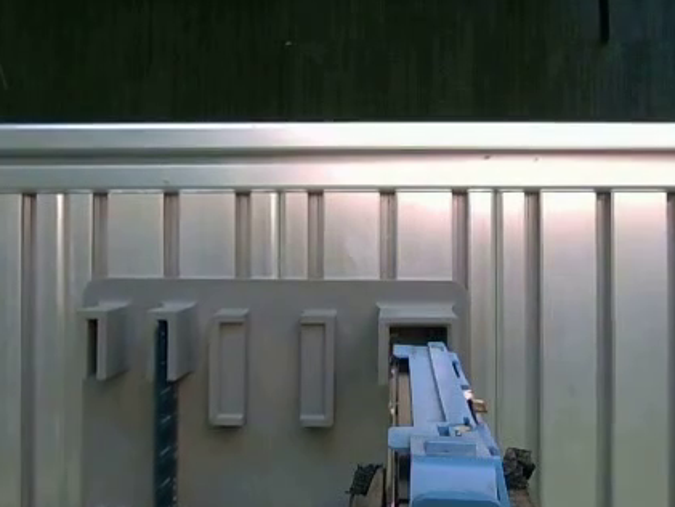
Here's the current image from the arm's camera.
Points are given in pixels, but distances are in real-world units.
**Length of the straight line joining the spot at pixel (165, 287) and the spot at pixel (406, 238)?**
about 5.2 inches

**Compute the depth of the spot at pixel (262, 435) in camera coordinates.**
about 13.6 inches

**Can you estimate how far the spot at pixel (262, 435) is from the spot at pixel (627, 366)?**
about 8.0 inches

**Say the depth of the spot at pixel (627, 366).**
about 13.3 inches

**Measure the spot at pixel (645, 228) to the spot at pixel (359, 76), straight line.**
about 34.6 inches

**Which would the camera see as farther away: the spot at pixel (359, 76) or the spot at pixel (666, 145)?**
the spot at pixel (359, 76)

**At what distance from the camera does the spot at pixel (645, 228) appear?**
about 13.2 inches

